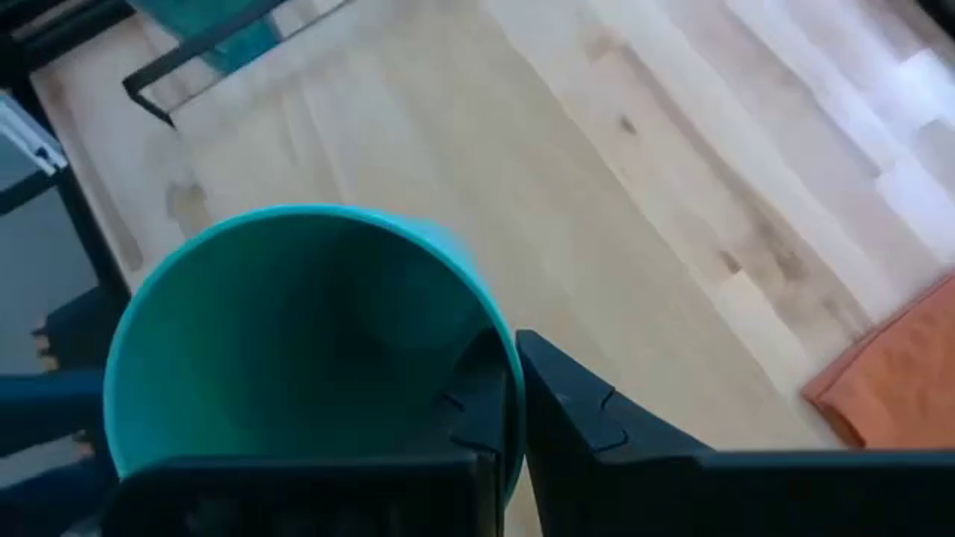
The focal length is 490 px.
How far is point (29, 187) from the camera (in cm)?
44.9
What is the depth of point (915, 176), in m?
0.400
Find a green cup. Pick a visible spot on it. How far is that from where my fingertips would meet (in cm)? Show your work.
Where the fingertips would meet: pixel (522, 351), depth ~ 10.9 cm
Green cup: pixel (300, 325), depth ~ 14.3 cm
Forward = object depth - fingertip depth = 14.3 - 10.9 = 3.4 cm
Right of the fingertips ~ -6.2 cm
Down from the fingertips ~ -0.2 cm
Straight-line distance = sqrt(forward**2 + right**2 + down**2) = sqrt(3.4**2 + (-6.2)**2 + (-0.2)**2) = 7.1 cm
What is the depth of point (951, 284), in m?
0.377
